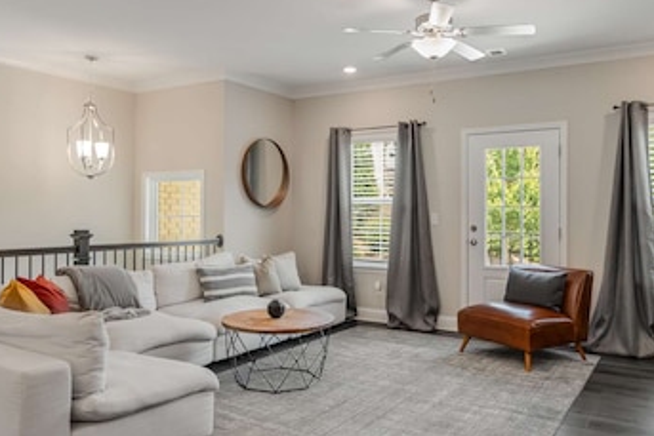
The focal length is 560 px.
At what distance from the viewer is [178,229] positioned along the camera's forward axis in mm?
6638

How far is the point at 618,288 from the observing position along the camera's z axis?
4.89 metres

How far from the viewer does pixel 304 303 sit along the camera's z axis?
219 inches

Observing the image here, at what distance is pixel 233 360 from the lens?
15.6 ft

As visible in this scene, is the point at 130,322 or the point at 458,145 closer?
the point at 130,322

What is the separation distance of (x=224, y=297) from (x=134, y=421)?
2.51 meters

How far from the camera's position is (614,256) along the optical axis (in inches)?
194

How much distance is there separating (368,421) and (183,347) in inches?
61.3

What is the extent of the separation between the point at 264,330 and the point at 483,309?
2062 mm

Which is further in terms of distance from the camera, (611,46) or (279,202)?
(279,202)

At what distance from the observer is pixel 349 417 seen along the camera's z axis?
3.43 m

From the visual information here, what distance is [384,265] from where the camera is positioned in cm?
644

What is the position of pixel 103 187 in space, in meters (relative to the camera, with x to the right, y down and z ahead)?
(-2.55, -0.35, 6.46)

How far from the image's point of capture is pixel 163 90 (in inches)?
259

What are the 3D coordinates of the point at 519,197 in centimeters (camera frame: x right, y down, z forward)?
(195, -21, 556)

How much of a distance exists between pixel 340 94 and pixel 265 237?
1.93 m

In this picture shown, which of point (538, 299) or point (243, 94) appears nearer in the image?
point (538, 299)

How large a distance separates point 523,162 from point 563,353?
1883 millimetres

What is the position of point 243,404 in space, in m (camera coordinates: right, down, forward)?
(-0.55, 1.24, 3.70)

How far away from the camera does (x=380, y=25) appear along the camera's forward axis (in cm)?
466

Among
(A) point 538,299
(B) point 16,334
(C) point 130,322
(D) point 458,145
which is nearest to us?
(B) point 16,334

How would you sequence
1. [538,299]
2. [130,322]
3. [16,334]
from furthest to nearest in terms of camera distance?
[538,299]
[130,322]
[16,334]

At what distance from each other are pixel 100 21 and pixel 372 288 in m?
3.89
